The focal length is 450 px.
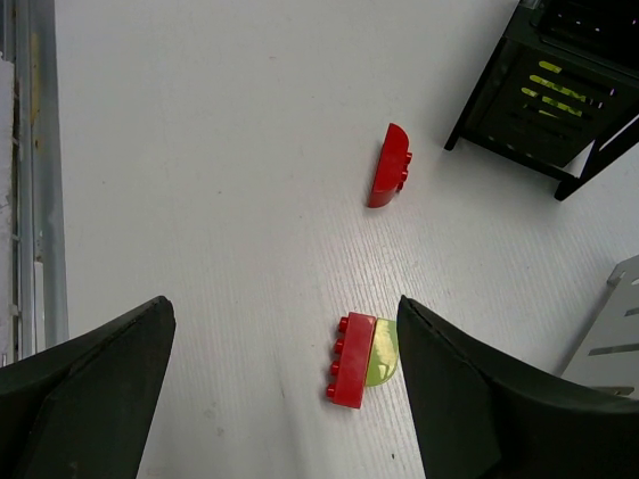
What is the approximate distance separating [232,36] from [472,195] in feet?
0.89

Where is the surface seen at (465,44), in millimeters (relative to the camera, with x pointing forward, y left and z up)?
(433, -138, 184)

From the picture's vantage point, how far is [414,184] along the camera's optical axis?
1.259 feet

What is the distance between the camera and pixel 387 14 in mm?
444

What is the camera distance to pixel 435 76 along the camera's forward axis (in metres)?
0.42

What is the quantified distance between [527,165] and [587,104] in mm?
95

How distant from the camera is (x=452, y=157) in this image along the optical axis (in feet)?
1.29

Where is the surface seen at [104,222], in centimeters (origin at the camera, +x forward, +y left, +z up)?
(36.9, 18.2, 1.4)

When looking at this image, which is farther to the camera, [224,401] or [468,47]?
[468,47]

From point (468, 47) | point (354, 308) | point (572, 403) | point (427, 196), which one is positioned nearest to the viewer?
point (572, 403)

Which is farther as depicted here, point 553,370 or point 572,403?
point 553,370

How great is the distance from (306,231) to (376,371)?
0.417ft

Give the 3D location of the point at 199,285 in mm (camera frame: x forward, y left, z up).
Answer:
(352, 96, -36)

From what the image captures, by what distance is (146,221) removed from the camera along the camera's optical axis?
0.37 m

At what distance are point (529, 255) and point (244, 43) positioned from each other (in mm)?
321

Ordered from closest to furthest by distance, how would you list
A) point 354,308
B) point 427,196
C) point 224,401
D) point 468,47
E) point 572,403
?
point 572,403, point 224,401, point 354,308, point 427,196, point 468,47

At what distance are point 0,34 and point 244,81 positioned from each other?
25.0 cm

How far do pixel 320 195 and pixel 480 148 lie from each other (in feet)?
0.48

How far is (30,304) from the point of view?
346 mm

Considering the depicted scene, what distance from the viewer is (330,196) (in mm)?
379

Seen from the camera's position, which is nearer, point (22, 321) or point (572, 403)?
point (572, 403)

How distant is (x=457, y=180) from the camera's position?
0.39 metres

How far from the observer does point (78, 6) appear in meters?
0.45
